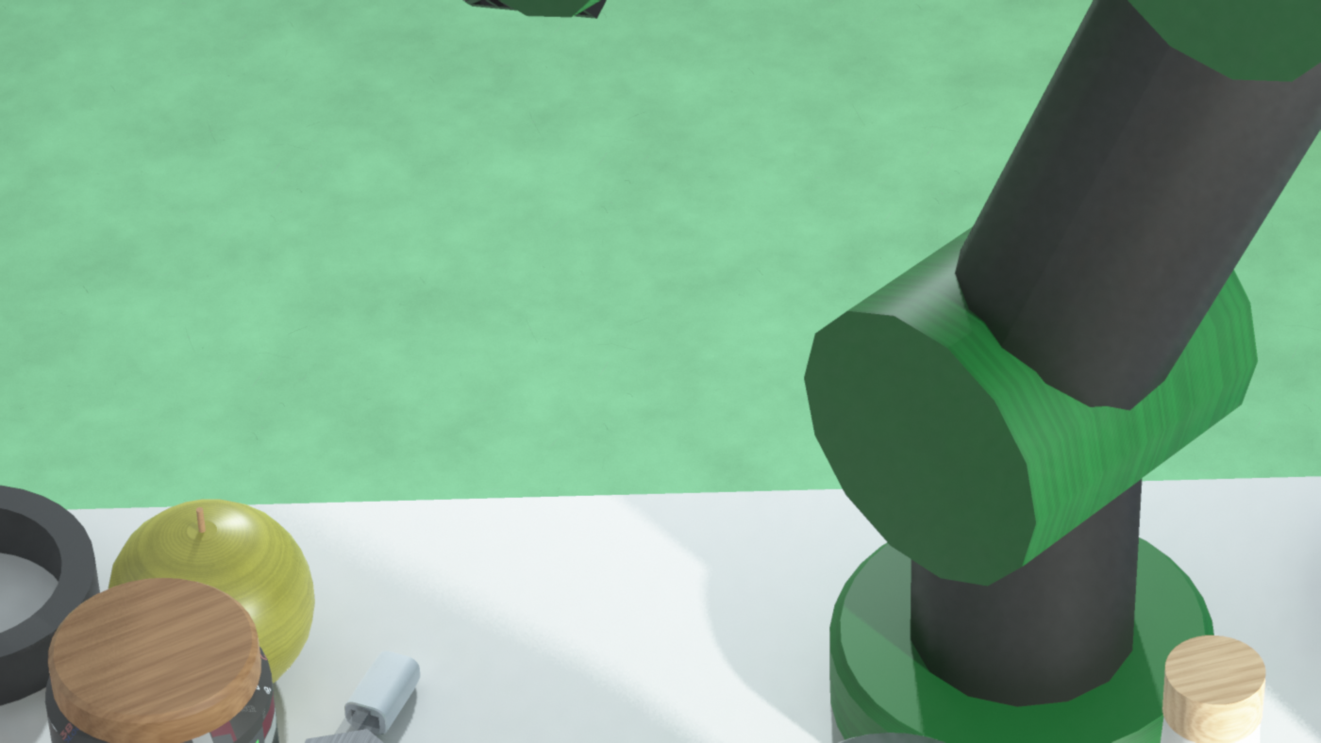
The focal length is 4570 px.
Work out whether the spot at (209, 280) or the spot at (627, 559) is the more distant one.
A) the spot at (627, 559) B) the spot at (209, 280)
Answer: B)
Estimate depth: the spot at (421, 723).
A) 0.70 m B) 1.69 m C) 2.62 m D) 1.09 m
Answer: B)
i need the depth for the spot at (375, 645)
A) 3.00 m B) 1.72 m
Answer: B)
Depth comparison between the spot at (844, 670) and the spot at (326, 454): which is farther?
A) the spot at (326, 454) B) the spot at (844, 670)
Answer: A)
